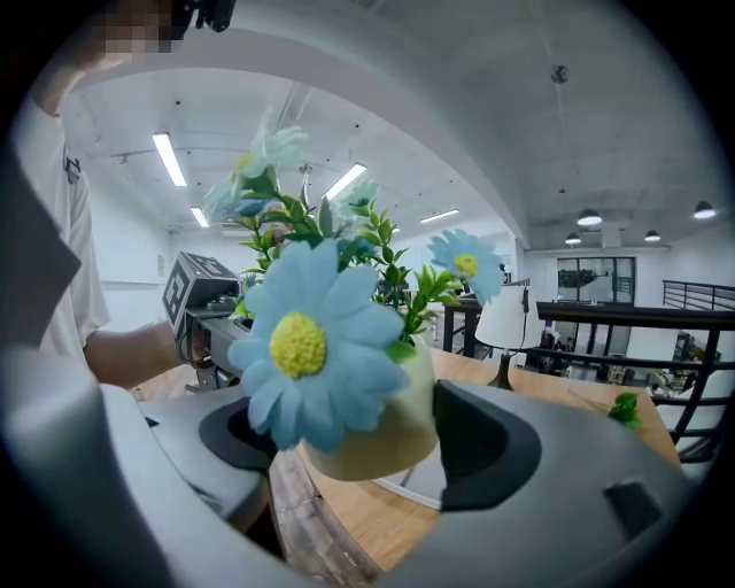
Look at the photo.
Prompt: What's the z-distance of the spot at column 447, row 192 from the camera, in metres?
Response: 3.93m

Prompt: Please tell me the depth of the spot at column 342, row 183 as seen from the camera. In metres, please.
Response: 2.46m

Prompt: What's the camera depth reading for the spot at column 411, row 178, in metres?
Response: 3.42m

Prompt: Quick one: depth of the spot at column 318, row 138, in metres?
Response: 2.14m

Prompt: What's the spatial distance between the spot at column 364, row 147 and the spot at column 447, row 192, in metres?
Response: 2.61m

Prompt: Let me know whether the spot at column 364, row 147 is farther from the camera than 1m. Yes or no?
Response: yes

